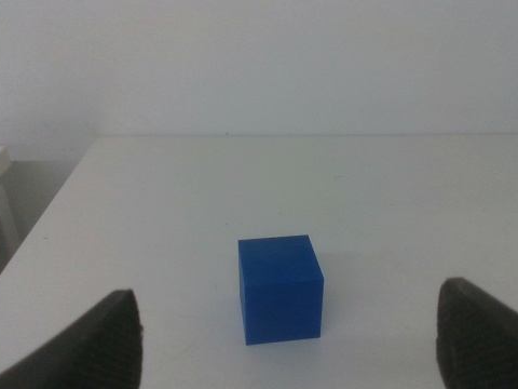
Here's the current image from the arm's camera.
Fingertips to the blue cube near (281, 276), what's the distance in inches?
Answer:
7.6 in
